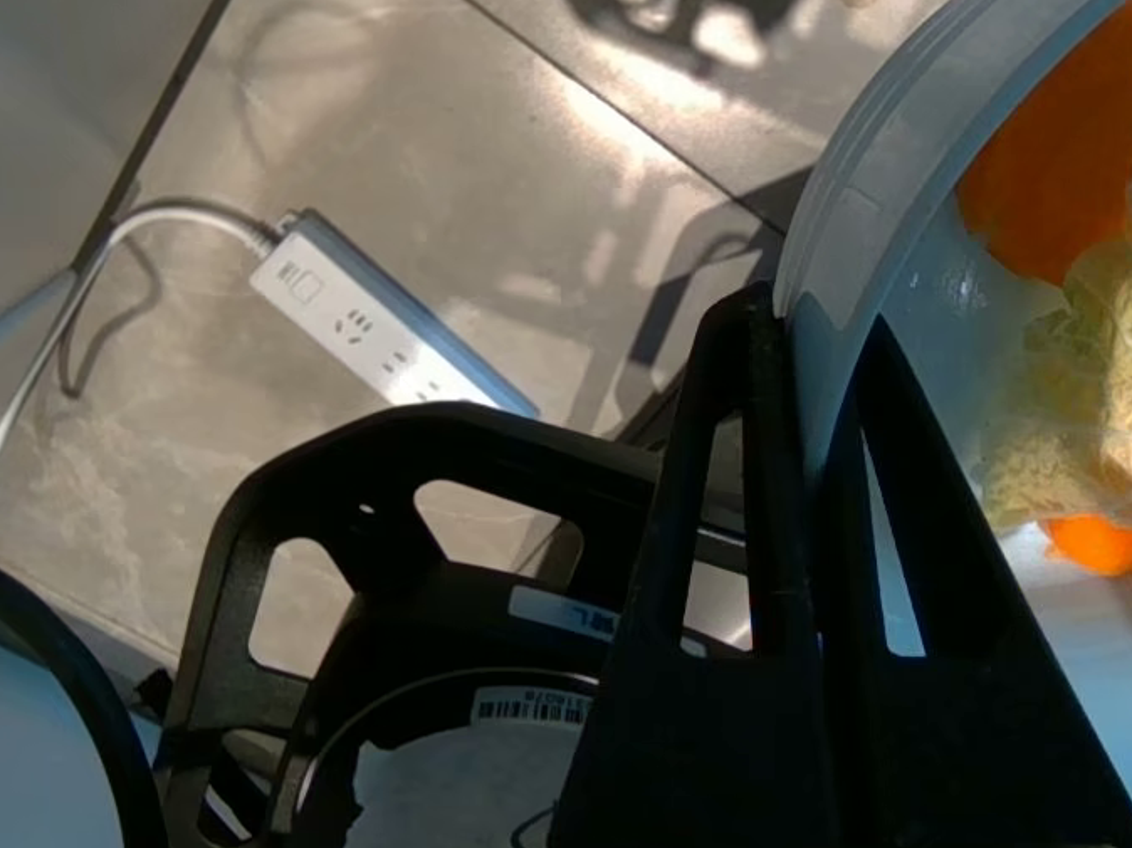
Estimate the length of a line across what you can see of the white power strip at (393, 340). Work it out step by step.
Physical span ≈ 6.2 cm
Endpoints: (361, 377), (423, 306)
Span in pixels = √((423 − 361)² + (377 − 306)²) = 94 px
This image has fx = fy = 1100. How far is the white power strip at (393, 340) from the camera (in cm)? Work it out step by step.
Depth = focal length × physical span / span in pixels = 1100 × 6.2 / 94 = 72.6 cm
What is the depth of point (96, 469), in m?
0.811
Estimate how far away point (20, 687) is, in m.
0.846
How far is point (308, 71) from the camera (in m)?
0.665
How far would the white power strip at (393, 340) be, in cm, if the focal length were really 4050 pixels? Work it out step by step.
Depth = focal length × physical span / span in pixels = 4050 × 6.2 / 94 = 267.1 cm
